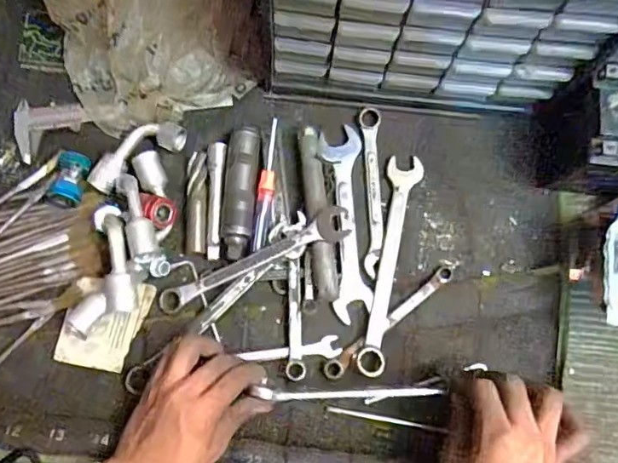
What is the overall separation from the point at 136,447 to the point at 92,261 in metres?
0.19

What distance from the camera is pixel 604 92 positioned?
1.637 feet

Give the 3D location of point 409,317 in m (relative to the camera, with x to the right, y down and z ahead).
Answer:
(0.097, 0.084, 0.541)

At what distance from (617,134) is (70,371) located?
0.54 metres

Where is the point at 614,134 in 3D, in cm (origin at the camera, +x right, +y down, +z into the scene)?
(26.3, -8.4, 49.4)

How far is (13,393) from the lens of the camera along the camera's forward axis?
48.8 centimetres

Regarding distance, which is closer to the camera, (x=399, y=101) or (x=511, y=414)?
(x=511, y=414)

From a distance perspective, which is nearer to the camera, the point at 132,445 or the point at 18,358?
the point at 132,445

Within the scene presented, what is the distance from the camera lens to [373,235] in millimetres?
561

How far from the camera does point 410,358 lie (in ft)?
1.74

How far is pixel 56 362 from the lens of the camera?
50.0 centimetres

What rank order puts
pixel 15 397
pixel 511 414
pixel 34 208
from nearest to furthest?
pixel 511 414
pixel 15 397
pixel 34 208

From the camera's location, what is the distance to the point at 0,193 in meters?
0.54

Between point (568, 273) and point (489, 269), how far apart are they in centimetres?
7.8

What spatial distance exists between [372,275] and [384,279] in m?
0.01

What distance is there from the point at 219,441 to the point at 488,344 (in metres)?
0.27

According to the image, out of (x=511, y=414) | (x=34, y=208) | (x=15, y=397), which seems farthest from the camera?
(x=34, y=208)

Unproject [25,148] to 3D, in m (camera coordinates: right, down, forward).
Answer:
(-0.294, -0.086, 0.552)

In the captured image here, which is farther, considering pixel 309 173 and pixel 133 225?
pixel 309 173

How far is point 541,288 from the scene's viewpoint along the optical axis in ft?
1.86

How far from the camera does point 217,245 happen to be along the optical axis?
1.768 feet

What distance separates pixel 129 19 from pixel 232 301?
30.2 centimetres

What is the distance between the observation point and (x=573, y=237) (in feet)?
1.89
